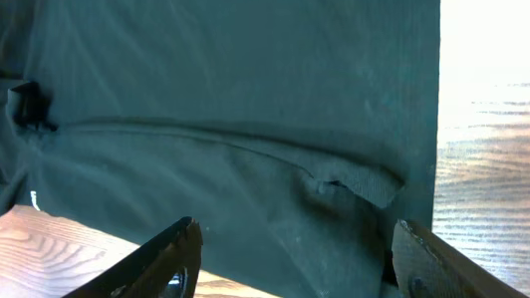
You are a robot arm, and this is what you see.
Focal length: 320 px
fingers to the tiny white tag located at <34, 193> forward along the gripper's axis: 24.4 cm
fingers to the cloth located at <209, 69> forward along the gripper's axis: 17.8 cm
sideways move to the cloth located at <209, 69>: left 7.0 cm
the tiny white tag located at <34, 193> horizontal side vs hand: left
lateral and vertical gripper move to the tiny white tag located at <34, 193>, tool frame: left 32.2 cm; down 17.7 cm
